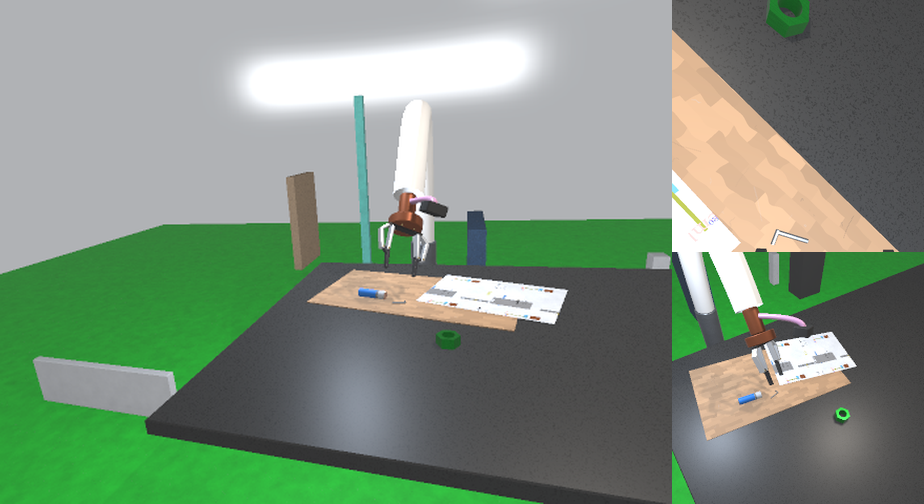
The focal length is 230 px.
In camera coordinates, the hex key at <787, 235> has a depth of 0.200 m.
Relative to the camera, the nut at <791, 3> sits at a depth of 0.247 m.
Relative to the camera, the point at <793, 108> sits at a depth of 0.234 m.
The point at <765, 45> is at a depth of 0.239 m.
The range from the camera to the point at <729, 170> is 0.202 m.
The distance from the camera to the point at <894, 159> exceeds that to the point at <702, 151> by 0.058 m.
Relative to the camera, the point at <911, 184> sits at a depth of 0.258 m.
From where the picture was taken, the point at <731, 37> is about 0.231 m away.
